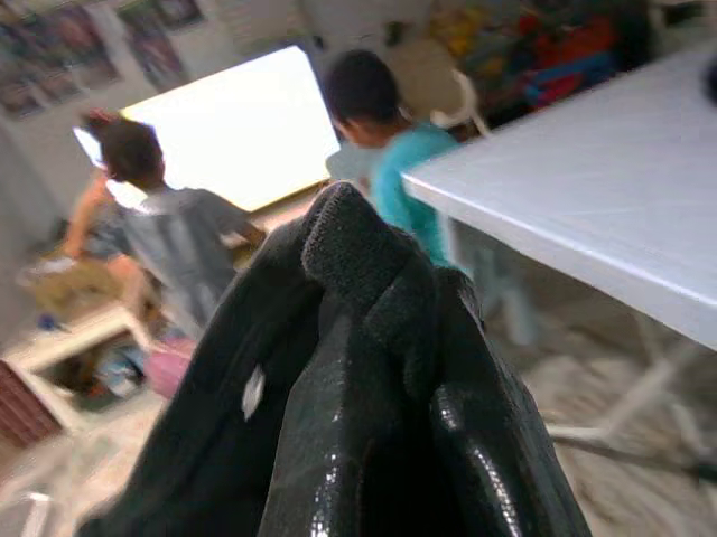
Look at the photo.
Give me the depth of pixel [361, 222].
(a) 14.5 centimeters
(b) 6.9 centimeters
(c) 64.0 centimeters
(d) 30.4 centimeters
(b) 6.9 centimeters
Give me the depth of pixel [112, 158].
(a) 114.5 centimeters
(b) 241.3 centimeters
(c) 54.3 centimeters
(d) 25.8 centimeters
(a) 114.5 centimeters
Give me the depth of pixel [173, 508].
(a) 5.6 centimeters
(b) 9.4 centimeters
(b) 9.4 centimeters
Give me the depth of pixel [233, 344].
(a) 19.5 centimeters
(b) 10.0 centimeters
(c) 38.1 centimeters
(b) 10.0 centimeters
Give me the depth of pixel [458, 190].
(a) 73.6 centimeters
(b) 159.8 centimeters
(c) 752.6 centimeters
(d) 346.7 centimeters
(a) 73.6 centimeters
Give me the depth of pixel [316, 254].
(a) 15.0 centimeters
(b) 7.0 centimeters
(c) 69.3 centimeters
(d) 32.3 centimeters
(b) 7.0 centimeters
